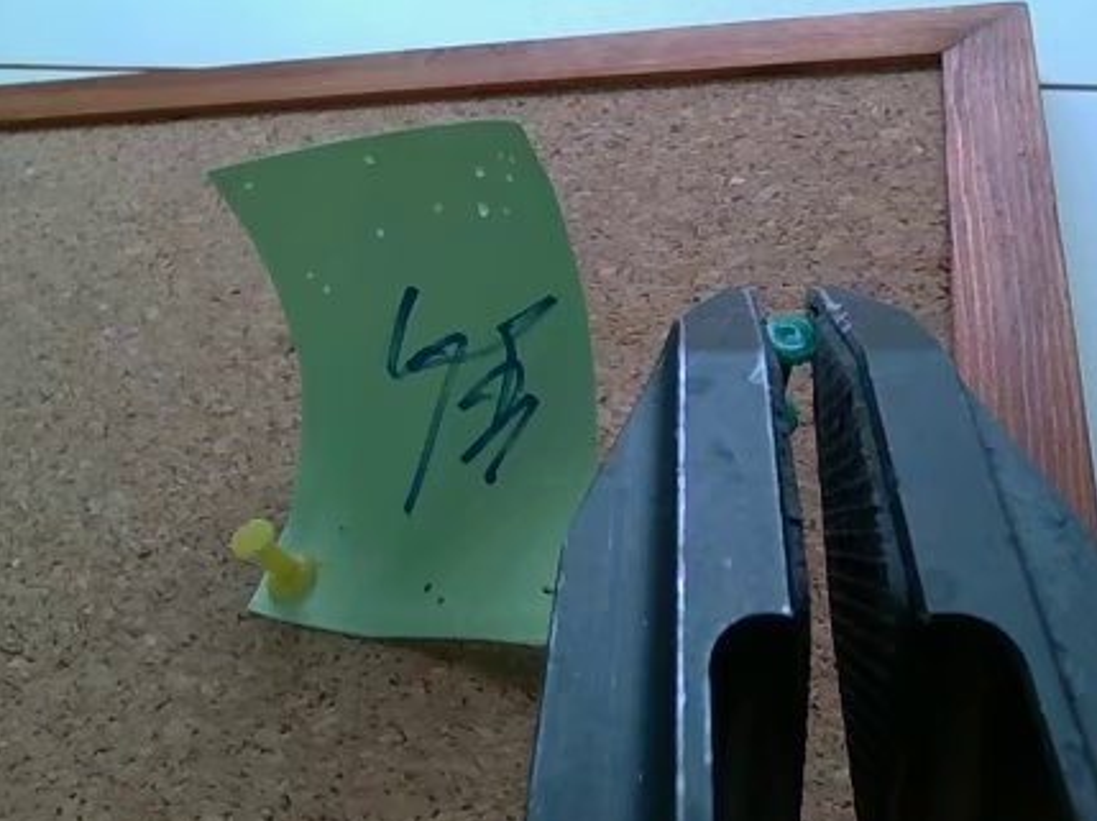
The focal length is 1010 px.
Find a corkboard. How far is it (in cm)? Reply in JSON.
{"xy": [131, 748], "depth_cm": 13.7}
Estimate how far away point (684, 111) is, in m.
0.215
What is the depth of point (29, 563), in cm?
16.2
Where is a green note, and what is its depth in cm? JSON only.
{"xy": [415, 390], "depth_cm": 14.9}
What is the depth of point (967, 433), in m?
0.071
